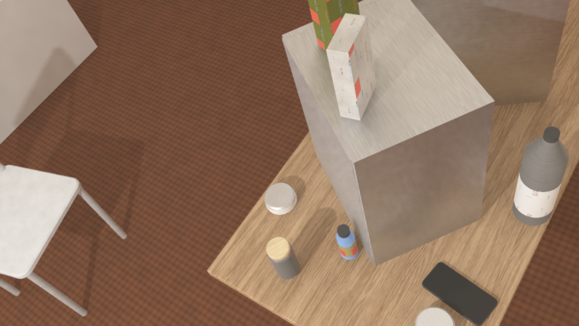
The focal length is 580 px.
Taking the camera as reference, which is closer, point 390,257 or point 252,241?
point 390,257

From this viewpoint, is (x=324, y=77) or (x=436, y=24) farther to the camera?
(x=436, y=24)

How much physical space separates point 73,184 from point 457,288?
1.614m

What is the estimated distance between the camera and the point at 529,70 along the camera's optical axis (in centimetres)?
146.9

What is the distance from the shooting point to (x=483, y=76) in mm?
1495

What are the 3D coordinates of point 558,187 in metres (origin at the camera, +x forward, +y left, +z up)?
(1.255, -0.585, -0.053)

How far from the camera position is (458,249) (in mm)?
1381

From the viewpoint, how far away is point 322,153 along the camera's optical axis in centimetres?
146.1

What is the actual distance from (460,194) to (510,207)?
21.7cm

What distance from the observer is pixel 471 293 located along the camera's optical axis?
130.7 cm

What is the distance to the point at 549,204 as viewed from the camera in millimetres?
1302

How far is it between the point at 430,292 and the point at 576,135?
0.575 metres

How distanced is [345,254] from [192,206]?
143.0cm

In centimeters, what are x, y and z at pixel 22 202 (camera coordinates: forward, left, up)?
(232.4, 107.2, -15.7)

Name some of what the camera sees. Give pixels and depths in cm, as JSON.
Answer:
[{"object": "box", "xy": [352, 65], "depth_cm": 97.8}, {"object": "bottle", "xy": [540, 178], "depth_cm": 121.2}, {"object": "jar", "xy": [283, 257], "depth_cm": 133.5}]

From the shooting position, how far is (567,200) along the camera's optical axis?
233.7cm

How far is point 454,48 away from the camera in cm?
141.7
